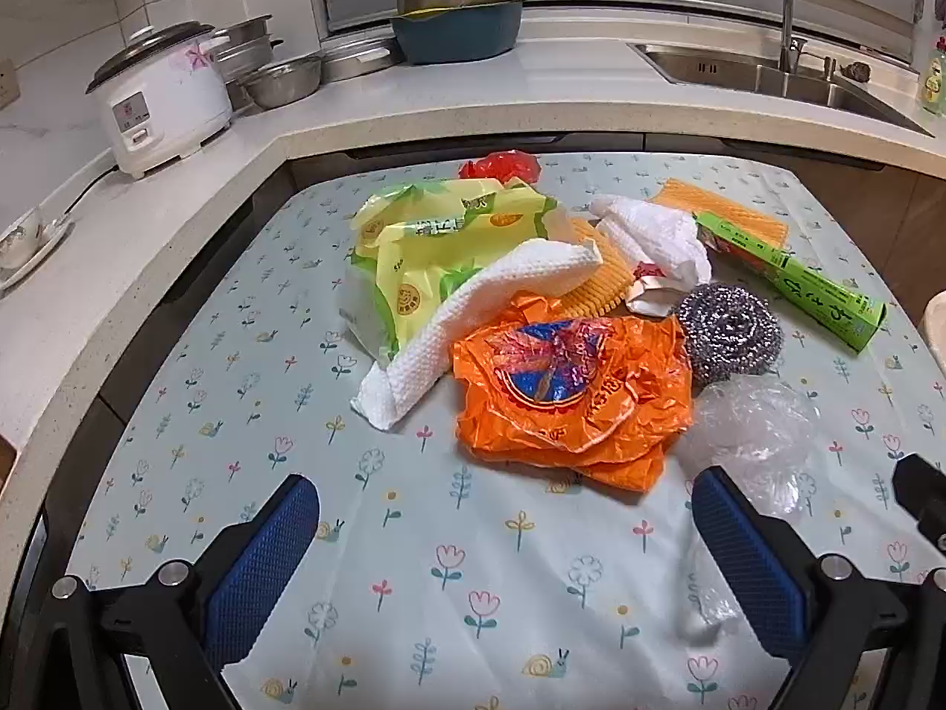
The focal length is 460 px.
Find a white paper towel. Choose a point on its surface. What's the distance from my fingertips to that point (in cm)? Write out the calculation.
Where the fingertips would meet: at (500, 458), depth ≈ 13.1 cm
White paper towel: at (471, 318), depth ≈ 27.8 cm
Ahead = object depth - fingertip depth = 27.8 - 13.1 = 14.7 cm
Right of the fingertips ≈ -1.8 cm
Down from the fingertips ≈ -4.7 cm
Straight-line distance = √(ahead² + right² + down²) = √(14.7² + (-1.8)² + (-4.7)²) = 15.5 cm
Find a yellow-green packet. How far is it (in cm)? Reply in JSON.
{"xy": [426, 243], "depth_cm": 28.6}
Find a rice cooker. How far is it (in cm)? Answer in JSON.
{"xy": [162, 94], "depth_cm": 48.8}
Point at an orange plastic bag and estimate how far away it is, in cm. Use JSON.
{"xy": [567, 392], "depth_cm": 23.9}
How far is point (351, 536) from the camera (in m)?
0.223
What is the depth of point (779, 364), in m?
0.272
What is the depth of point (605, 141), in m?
0.541
